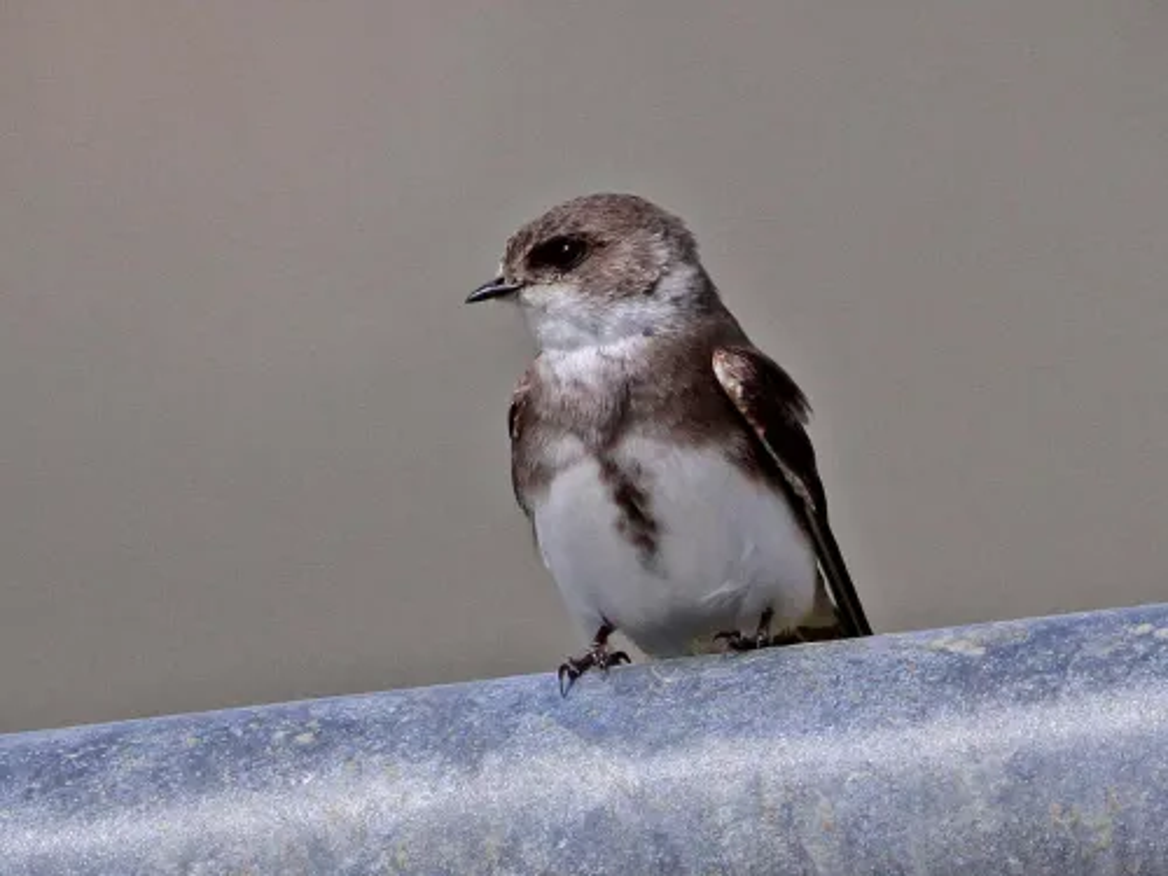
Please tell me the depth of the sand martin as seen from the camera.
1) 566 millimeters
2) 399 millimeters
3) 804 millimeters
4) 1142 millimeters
1) 566 millimeters
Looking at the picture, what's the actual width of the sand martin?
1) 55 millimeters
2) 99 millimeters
1) 55 millimeters
